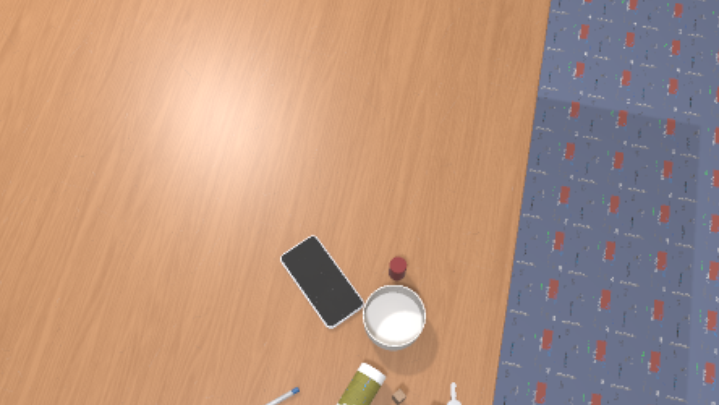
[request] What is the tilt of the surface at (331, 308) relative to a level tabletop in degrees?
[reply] 0
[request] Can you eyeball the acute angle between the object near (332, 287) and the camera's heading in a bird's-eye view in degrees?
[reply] 34
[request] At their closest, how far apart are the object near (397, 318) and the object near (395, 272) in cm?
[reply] 1.9
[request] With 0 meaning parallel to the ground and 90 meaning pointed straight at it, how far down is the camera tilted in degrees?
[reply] 68
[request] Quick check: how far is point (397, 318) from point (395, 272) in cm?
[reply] 7.7
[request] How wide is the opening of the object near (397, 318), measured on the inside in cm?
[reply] 9.5
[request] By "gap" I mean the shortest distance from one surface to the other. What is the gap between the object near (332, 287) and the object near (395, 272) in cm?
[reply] 6.0
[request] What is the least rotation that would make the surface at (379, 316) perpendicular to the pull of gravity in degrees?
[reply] 0
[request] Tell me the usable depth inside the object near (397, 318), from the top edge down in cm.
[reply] 4.0
